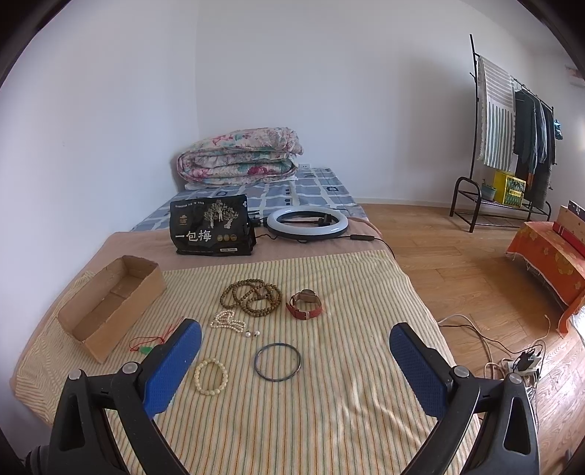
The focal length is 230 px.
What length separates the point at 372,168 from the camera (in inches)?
67.85

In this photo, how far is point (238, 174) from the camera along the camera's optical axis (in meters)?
1.270

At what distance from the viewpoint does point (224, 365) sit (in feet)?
0.962

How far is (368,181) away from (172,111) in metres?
1.557

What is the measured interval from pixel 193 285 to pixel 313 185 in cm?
94.7

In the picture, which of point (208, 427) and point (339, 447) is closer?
point (339, 447)

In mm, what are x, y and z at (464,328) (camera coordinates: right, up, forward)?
(684, -344, 653)

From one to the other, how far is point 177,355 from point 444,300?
3.434 ft

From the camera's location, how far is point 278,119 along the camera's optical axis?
5.082 ft

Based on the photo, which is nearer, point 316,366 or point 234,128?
point 316,366

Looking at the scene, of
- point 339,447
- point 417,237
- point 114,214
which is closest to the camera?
point 339,447

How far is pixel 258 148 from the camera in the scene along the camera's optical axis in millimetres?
1190

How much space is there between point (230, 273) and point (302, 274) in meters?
0.165

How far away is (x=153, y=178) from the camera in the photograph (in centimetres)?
102.5

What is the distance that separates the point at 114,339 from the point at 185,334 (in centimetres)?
37.6

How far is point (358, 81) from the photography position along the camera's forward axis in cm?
139.1

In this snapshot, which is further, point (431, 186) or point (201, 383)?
point (431, 186)

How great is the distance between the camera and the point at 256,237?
0.661 metres

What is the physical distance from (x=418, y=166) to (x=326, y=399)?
1.975m

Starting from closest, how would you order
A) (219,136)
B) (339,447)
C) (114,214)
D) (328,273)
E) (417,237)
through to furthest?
(339,447) → (328,273) → (114,214) → (219,136) → (417,237)

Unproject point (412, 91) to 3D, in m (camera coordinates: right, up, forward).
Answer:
(0.968, 1.222, 1.383)

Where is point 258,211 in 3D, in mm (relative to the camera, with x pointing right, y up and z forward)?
(-135, 103, 886)

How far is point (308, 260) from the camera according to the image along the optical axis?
0.536 m
